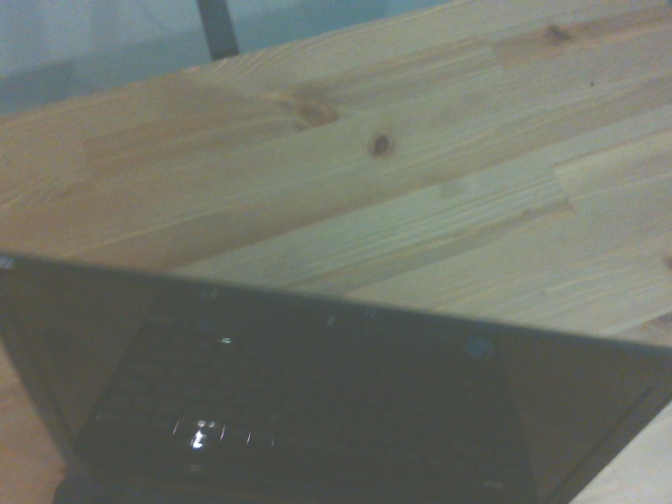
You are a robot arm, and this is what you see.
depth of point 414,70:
21 inches
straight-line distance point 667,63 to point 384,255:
12 inches
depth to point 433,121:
20 inches
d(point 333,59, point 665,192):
11 inches
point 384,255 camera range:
18 inches
